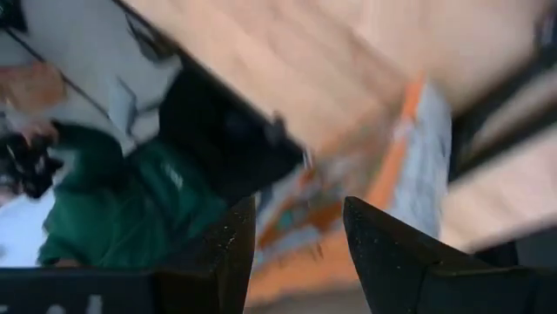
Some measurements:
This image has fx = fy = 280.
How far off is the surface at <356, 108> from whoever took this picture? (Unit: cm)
around 40.1 centimeters
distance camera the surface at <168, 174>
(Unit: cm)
around 91.7 centimeters
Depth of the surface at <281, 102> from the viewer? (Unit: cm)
around 46.2 centimeters
